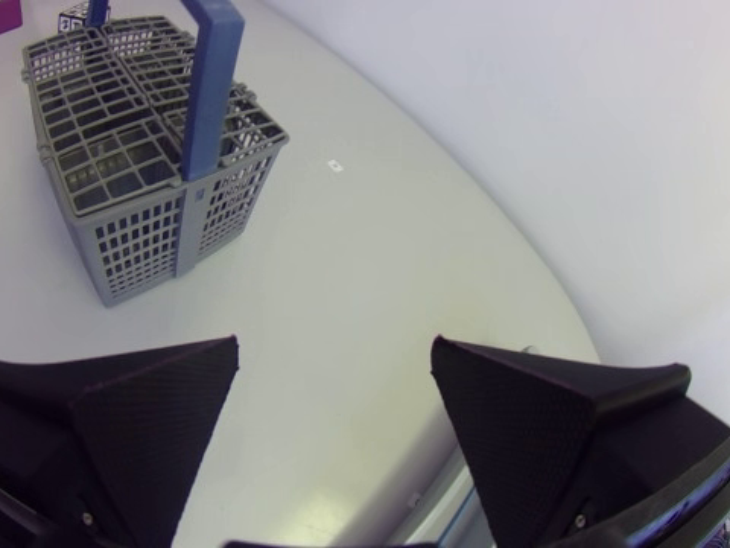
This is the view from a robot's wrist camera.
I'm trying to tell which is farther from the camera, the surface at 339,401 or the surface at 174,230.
The surface at 339,401

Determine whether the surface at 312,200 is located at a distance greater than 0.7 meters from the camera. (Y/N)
N

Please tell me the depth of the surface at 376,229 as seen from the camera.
0.392 meters

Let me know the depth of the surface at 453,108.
0.558 meters

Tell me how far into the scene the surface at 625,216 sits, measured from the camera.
0.468 meters

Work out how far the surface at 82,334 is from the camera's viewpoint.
0.187 meters

